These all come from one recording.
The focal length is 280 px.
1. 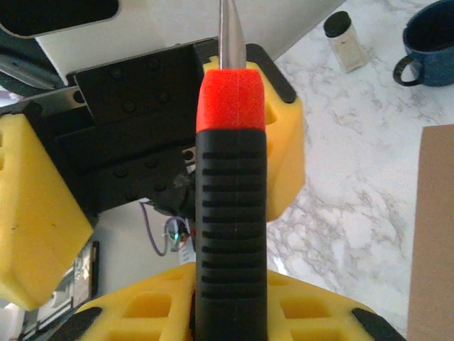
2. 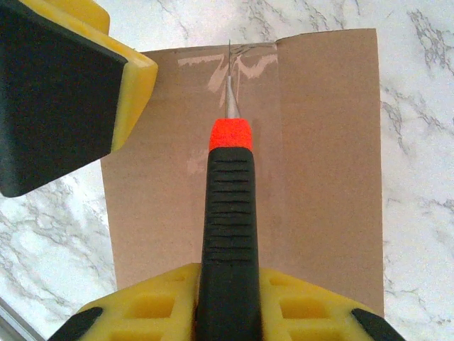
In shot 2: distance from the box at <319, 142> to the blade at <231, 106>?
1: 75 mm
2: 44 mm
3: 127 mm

2

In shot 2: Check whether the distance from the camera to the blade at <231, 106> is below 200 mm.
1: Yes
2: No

1

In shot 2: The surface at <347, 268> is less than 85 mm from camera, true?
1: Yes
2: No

2

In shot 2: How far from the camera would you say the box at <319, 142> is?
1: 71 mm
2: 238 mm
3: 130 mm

3

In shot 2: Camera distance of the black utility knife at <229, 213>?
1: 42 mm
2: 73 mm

2

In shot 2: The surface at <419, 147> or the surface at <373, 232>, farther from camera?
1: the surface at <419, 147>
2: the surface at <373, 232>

1

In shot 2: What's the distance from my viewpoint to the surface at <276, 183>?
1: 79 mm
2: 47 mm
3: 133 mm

3

